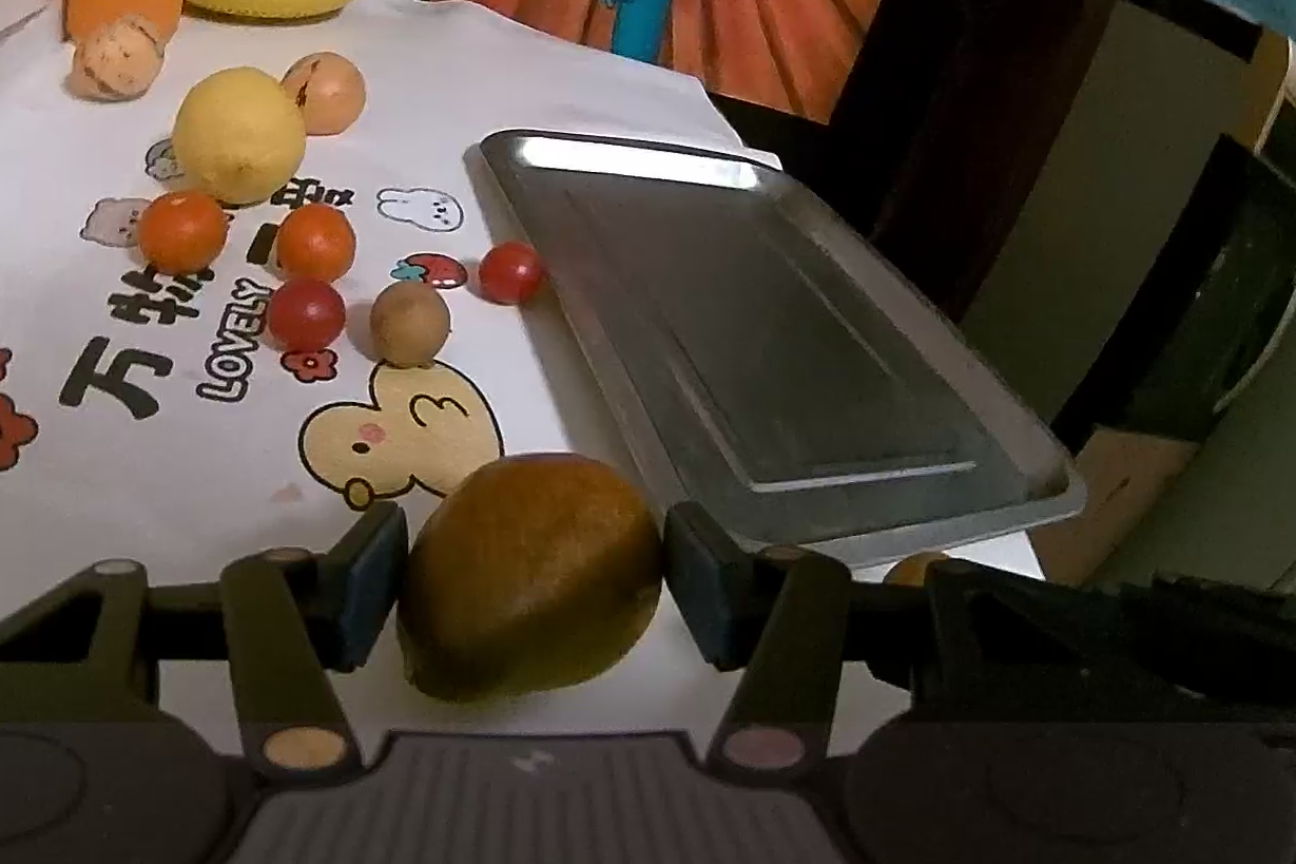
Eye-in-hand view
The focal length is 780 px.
Query: To stretch a string straight from the camera to one object, which needs the longer string, the large brown fruit at pixel (536,569) or the yellow round fruit at pixel (237,135)?
Result: The yellow round fruit.
Query: If the large brown fruit at pixel (536,569) were stacked directly on top of the yellow round fruit at pixel (237,135), which way would the large brown fruit at pixel (536,569) have to shift sideways in the image: right or left?
Result: Left.
Query: If the large brown fruit at pixel (536,569) is tapped gently on its left side as the camera sees it, so it shifts a bit, are the yellow round fruit at pixel (237,135) and the large brown fruit at pixel (536,569) closer together or further apart afterwards?
Result: Further apart.
